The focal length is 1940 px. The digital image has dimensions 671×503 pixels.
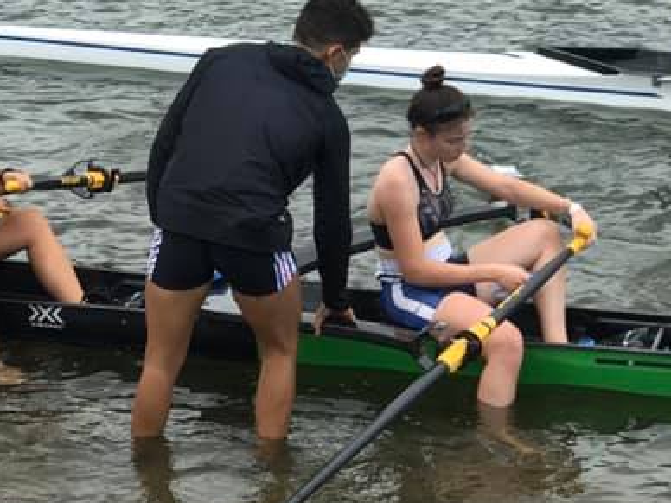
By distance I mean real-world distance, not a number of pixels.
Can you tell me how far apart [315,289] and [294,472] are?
1.54m

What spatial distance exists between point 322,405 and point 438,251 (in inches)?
39.5

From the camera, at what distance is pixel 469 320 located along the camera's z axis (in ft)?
28.8

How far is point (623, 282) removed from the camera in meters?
11.2

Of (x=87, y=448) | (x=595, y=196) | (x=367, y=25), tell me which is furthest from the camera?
(x=595, y=196)

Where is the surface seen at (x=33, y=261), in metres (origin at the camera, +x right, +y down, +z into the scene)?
(-1.51, 0.05, 9.62)

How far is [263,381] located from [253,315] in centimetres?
62

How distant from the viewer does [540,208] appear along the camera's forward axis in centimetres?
886

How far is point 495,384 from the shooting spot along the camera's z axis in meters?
8.98

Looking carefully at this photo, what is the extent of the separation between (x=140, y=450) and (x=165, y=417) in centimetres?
20

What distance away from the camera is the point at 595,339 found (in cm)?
958

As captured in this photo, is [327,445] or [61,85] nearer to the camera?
[327,445]

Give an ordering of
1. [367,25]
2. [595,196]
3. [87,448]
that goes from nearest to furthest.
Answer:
[367,25] < [87,448] < [595,196]

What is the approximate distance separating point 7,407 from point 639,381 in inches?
117

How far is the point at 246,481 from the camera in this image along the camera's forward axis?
8.51 meters

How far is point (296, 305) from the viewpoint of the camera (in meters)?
8.11

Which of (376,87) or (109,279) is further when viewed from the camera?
(376,87)

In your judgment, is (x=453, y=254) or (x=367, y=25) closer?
(x=367, y=25)

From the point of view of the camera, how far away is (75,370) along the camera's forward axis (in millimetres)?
9653

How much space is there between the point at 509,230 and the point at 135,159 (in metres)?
5.19

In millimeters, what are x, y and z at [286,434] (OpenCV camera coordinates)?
(-225, 836, 8857)

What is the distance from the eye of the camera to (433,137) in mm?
8481

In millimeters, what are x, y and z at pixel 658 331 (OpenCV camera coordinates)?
(1550, 384, 9504)
